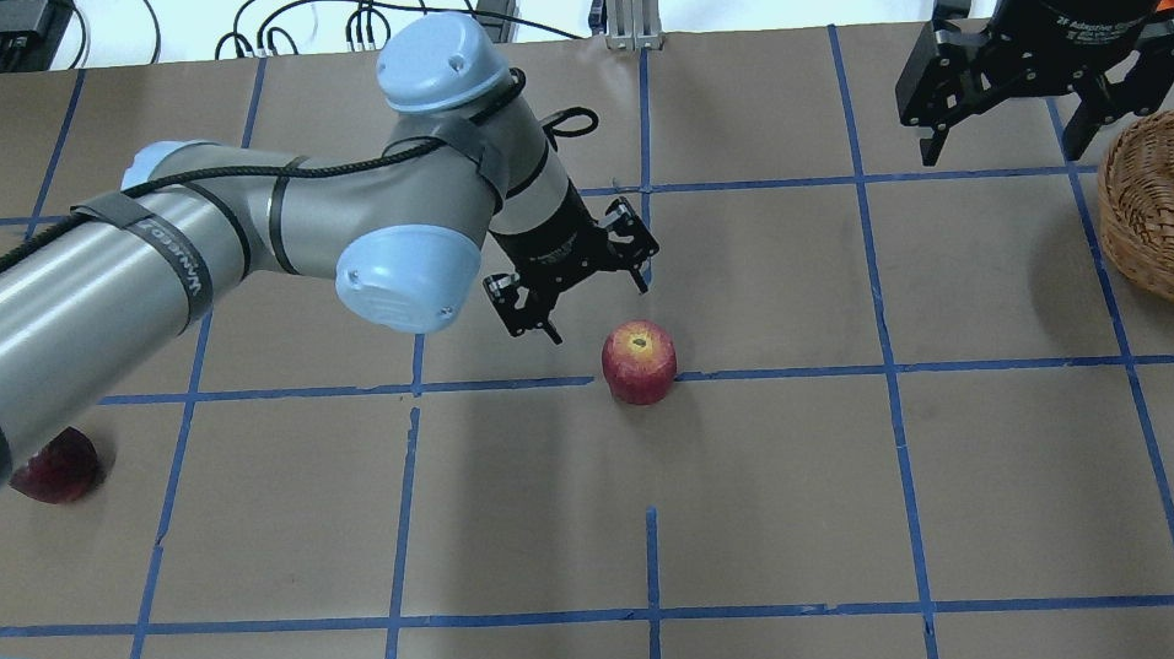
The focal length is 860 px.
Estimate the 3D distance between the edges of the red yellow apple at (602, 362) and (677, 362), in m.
0.073
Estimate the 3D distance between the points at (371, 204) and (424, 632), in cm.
44.3
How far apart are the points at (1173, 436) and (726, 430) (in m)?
0.431
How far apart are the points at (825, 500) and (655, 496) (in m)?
0.164
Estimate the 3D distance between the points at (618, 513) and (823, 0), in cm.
80.4
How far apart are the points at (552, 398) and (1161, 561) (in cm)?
59.1
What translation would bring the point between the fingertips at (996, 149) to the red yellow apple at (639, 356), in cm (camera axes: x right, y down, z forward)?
-23.3, 12.6, 26.4
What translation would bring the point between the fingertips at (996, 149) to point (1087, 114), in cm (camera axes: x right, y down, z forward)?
4.2, -1.2, -3.3
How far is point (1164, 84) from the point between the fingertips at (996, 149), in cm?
10.0
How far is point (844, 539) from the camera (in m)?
0.802
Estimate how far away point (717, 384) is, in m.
0.874
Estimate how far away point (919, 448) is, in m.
0.837
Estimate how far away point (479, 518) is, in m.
0.832
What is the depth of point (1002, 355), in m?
0.872
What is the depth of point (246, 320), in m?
0.944
